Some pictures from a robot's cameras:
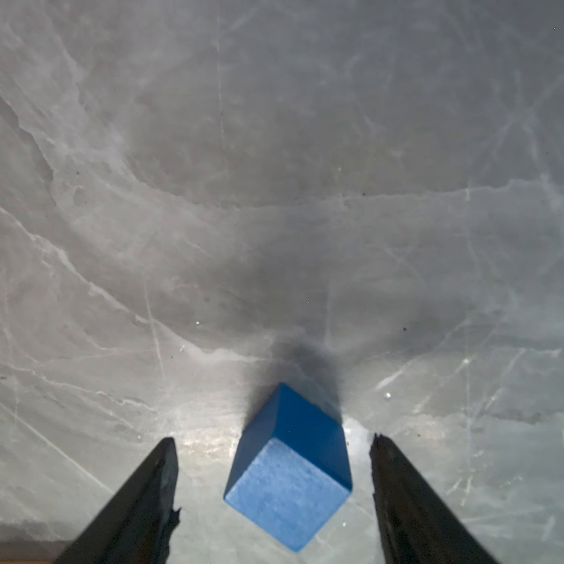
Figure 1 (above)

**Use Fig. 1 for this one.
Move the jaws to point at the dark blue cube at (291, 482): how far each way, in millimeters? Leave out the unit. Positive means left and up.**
(-6, -11)

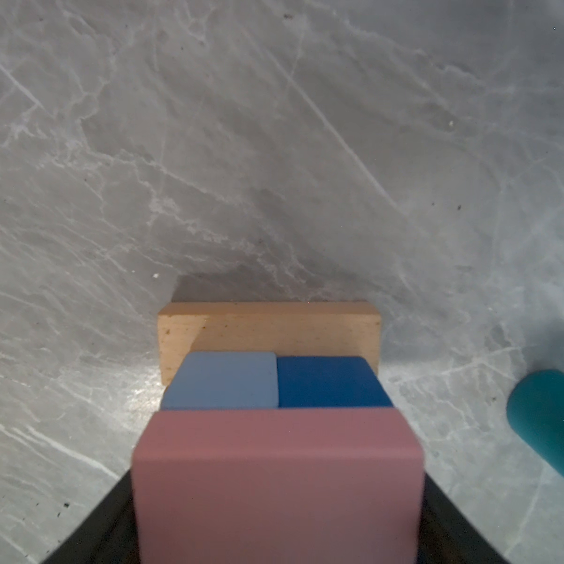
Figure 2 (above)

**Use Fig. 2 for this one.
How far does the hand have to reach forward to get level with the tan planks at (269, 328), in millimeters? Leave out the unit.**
25

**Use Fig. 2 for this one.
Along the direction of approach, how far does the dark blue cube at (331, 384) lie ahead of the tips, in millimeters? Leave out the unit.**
6

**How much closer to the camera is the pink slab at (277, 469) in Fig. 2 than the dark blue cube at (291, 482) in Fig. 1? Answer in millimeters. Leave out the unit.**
33

